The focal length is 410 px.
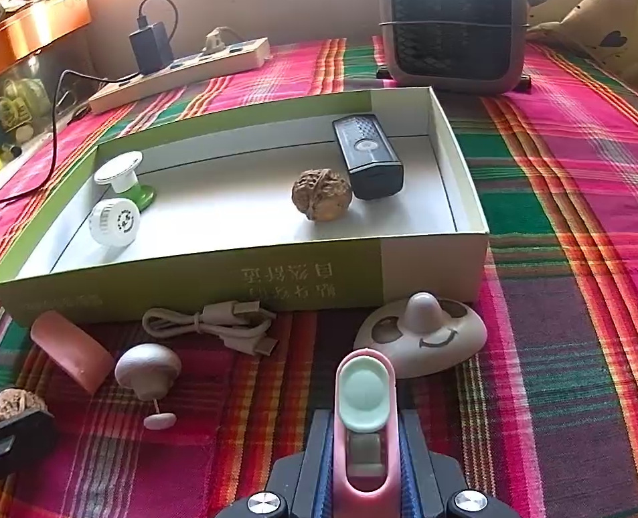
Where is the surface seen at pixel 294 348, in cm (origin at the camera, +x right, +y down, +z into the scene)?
(-1.0, 3.3, 15.2)

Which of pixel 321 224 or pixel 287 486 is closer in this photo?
pixel 287 486

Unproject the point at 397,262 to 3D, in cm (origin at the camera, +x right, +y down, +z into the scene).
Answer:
(2.7, 0.1, 13.9)

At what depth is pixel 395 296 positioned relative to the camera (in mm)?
151

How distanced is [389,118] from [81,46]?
2.176 feet

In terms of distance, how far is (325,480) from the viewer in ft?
0.269

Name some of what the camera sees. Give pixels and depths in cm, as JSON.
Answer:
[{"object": "beige smiley dish", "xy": [421, 332], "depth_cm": 12.2}]

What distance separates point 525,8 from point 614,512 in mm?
330

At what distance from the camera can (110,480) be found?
121mm

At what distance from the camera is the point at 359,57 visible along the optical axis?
0.441 metres

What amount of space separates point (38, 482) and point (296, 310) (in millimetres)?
135

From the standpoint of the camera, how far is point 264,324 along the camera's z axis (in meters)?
0.152

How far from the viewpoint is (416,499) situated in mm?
72

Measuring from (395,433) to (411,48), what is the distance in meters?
0.300

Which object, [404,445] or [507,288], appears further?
[507,288]

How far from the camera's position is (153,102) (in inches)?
17.93

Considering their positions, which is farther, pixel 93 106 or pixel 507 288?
pixel 93 106

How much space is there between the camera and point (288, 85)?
0.387m
